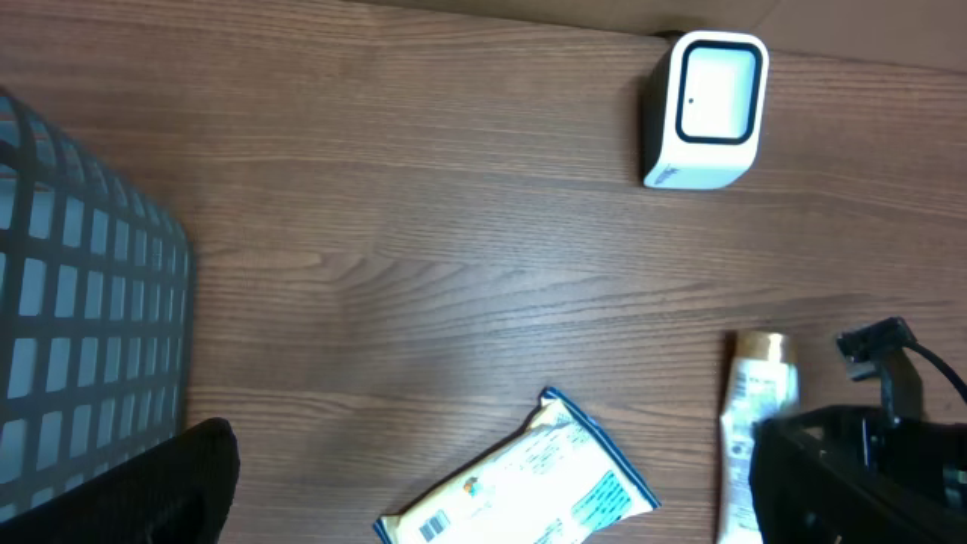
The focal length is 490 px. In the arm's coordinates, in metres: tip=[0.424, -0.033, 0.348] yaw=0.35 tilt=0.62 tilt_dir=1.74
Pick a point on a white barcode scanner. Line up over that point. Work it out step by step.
White barcode scanner: at (703, 98)
Spot straight below the gripper: (436, 369)
Offset right in the image ≈ 0.219 m
Offset up in the image ≈ 0.231 m
Image right, in the arm's axes = (cos(yaw), sin(yaw)) = (cos(0.35), sin(0.35)) = (0.939, 0.343)
Image up, in the arm's axes = (-sin(yaw), cos(yaw)) = (-0.343, 0.939)
Move = offset right × image right + offset up × image up = 0.219 × (0.939, 0.343) + 0.231 × (-0.343, 0.939) = (0.126, 0.292) m
Goal = tip + move = (0.424, -0.033) + (0.126, 0.292) = (0.550, 0.259) m
Length of the move = √(0.126² + 0.292²) = 0.318 m
Lined up to begin with (within 0.02 m)? 0.318 ≥ 0.02, so no
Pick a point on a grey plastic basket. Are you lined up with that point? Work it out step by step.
Grey plastic basket: at (95, 248)
Spot straight below the gripper: (436, 369)
Offset right in the image ≈ -0.194 m
Offset up in the image ≈ 0.071 m
Image right, in the arm's axes = (cos(yaw), sin(yaw)) = (cos(0.35), sin(0.35)) = (0.939, 0.343)
Image up, in the arm's axes = (-sin(yaw), cos(yaw)) = (-0.343, 0.939)
Move = offset right × image right + offset up × image up = -0.194 × (0.939, 0.343) + 0.071 × (-0.343, 0.939) = (-0.207, 0.000) m
Goal = tip + move = (0.424, -0.033) + (-0.207, 0.000) = (0.217, -0.033) m
Length of the move = √((-0.207)² + 0.000²) = 0.207 m
Lined up (within 0.02 m)? 0.207 ≥ 0.02, so no
